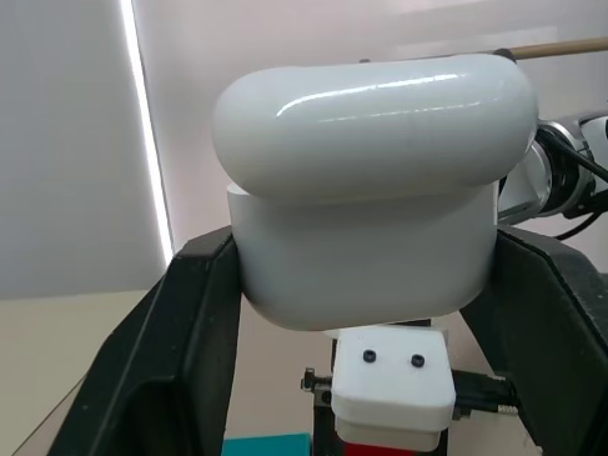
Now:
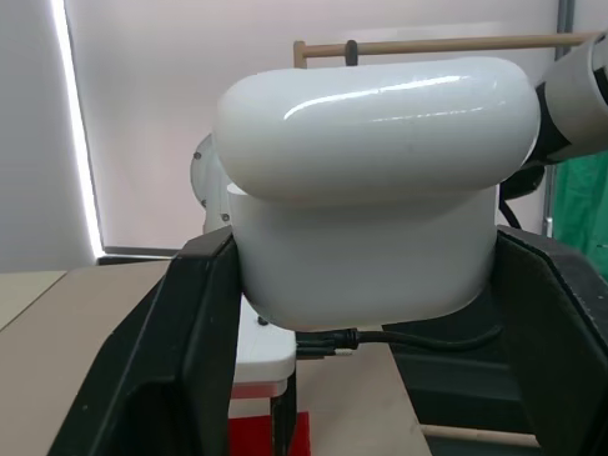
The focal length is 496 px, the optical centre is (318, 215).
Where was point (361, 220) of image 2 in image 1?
moved
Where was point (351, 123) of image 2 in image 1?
moved
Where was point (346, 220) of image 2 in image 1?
moved
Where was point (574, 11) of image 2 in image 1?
out of view
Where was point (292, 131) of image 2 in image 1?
moved
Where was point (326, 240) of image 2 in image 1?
moved
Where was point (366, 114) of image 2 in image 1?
moved
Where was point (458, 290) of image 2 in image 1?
on the gripper
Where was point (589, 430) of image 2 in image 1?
on the gripper
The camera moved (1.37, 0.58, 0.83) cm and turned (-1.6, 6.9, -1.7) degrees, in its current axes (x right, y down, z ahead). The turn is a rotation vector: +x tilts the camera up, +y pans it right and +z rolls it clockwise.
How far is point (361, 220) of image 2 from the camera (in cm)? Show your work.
In image 1: it moved, so can't triangulate
Depth ≈ 8.8 cm
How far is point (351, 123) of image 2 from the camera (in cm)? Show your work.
In image 1: it moved, so can't triangulate
Depth ≈ 7.4 cm
